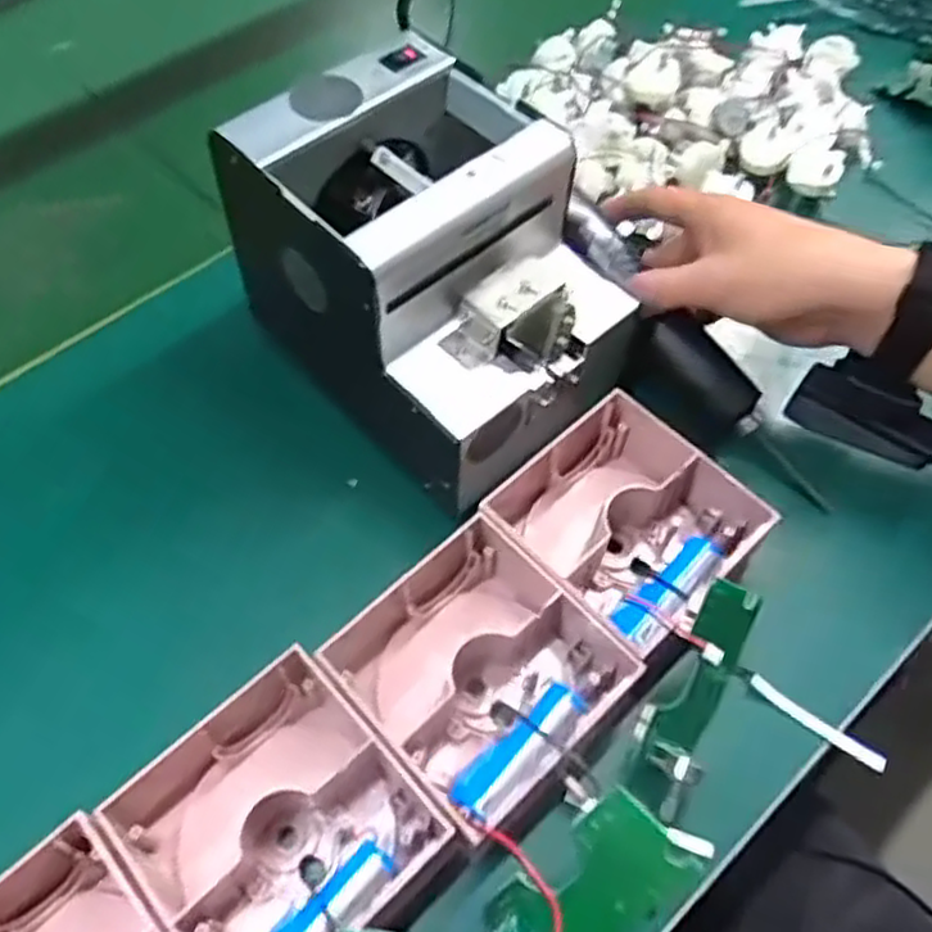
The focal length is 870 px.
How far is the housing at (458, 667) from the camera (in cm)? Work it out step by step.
Edges: (322, 644), (516, 824)
True span ≈ 11.8 cm
Span in pixels = sqrt((516 - 322)^2 + (824 - 644)^2) = 265 px
Depth = focal length * true span / span in pixels = 870 * 11.8 / 265 = 38.7 cm
